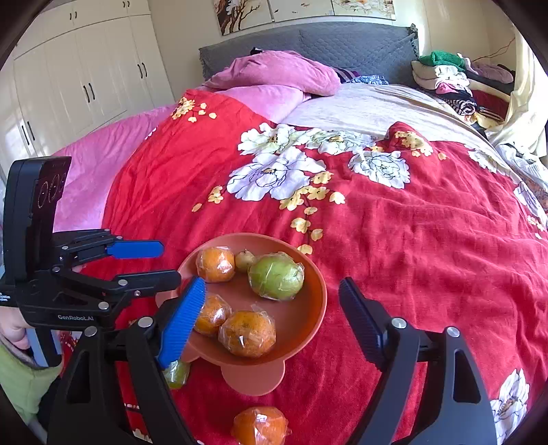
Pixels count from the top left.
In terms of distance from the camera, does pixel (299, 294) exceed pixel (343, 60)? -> no
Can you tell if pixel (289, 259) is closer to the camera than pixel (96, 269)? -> yes
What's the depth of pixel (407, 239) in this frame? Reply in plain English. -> Somewhere near 18.8 cm.
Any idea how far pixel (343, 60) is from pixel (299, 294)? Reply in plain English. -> Around 192.7 cm, point to point.
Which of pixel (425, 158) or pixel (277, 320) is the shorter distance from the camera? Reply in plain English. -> That's pixel (277, 320).
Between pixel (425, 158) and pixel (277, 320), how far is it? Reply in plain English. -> Straight line: 34.2 cm.
